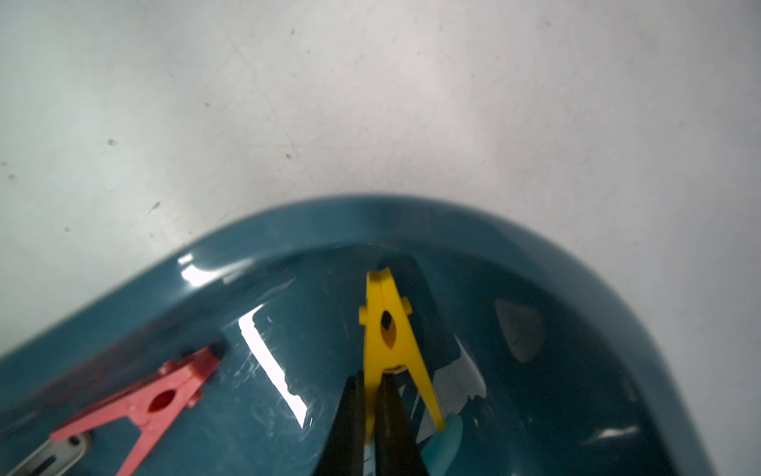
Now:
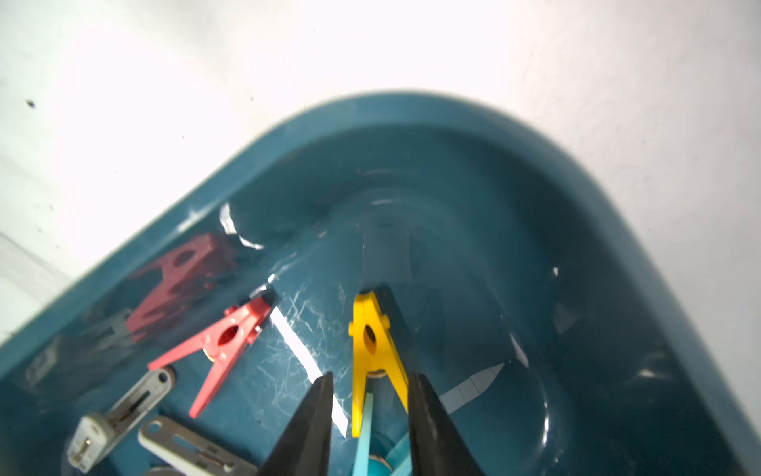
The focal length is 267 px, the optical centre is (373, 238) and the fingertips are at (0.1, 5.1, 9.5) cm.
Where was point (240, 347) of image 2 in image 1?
[178, 412]
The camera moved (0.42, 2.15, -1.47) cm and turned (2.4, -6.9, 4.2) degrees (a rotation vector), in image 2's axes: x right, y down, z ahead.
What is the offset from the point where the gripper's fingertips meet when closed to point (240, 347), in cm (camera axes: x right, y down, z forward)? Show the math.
Same point in image 1: (178, 412)
Lens distortion: small
Without the rotation = (178, 412) rotated by (-2.4, 6.9, -4.2) degrees = (231, 427)
Parallax in y = 427 − 347 = 80 px
Pixels from centre = 427 − 238 = 189 px
Depth = (focal length × move down − pixels from centre × move ahead) ÷ parallax = (267 × 2.15 − 189 × (-1.47)) ÷ 80 = (574.05 − (-277.83)) ÷ 80 = 851.88 ÷ 80 = 10.6 cm
Right of the camera ≈ -5.3 cm
Down from the camera ≈ 4.1 cm
Offset = (right, down, depth) − fingertips = (-5.3, 4.1, 10.6) − (0.1, 5.1, 9.5) = (-5.4, -1.0, 1.1) cm
Between the fingers? no
